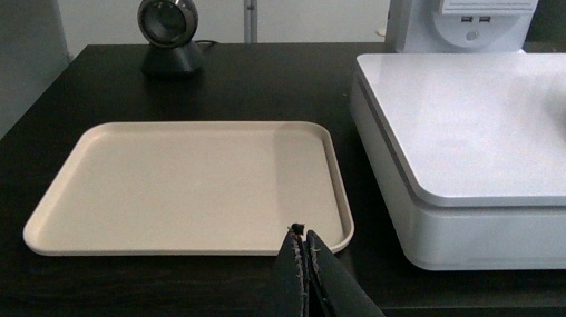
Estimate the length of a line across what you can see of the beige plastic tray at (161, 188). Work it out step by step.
Physical span ≈ 30.0 cm
Opposite edges: (48, 189), (342, 187)
Apparent span = √((342 − 48)² + (189 − 187)²) = 294 px
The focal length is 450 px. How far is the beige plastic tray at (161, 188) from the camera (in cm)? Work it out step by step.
Depth = focal length × physical span ÷ apparent span = 450 × 30.0 ÷ 294 = 45.9 cm
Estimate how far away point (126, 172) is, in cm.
49.8
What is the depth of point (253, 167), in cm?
50.2
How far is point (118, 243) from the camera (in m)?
0.407
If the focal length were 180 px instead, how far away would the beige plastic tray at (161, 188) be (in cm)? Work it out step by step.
Depth = focal length × physical span ÷ apparent span = 180 × 30.0 ÷ 294 = 18.4 cm
